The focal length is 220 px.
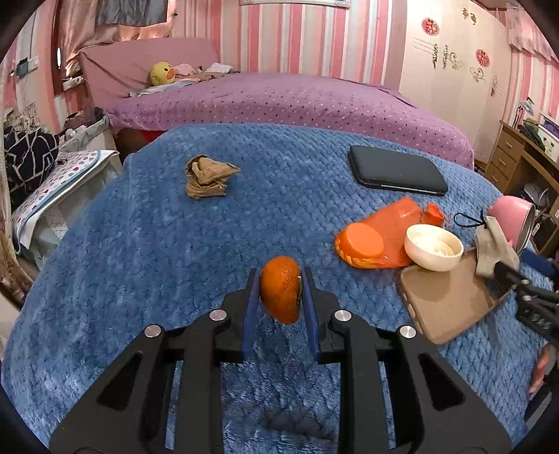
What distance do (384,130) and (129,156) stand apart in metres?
0.873

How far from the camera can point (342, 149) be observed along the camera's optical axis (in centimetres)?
29.9

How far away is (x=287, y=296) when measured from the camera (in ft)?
0.348

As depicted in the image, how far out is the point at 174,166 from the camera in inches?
10.16

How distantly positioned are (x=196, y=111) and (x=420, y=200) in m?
0.954

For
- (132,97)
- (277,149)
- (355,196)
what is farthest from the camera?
(132,97)

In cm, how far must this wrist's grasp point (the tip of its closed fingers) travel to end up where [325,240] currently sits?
7.1

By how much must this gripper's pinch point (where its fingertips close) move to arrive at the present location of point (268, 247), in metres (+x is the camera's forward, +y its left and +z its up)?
(0.046, 0.009, 0.014)

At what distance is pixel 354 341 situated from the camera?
6.1 centimetres

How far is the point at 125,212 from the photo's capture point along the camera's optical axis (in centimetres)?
19.3

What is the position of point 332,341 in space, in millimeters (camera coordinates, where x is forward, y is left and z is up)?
(66, -19, -42)

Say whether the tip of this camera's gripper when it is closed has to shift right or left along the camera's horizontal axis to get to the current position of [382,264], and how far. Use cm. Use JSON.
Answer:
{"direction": "right", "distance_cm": 8.3}

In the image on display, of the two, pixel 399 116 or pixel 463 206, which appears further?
pixel 399 116

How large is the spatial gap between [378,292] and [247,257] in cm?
10.7

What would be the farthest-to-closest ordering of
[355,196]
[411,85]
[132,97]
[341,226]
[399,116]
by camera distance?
[411,85], [132,97], [399,116], [355,196], [341,226]

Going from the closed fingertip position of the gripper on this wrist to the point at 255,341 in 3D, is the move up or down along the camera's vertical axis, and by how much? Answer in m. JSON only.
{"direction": "down", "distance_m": 0.040}

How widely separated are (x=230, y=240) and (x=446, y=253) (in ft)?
0.623

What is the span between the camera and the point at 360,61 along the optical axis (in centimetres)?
194.9

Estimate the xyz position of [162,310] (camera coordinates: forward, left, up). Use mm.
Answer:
(129, 83, -63)

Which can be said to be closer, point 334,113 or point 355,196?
point 355,196

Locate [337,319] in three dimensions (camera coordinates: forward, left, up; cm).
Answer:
(7.3, -2.2, -3.6)

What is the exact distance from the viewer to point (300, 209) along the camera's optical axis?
0.699 feet

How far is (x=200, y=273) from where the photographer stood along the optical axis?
0.154 m

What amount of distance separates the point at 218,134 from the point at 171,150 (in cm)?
8.2

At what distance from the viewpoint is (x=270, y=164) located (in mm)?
265

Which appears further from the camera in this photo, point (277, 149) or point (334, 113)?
point (334, 113)

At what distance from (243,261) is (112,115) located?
135.2 centimetres
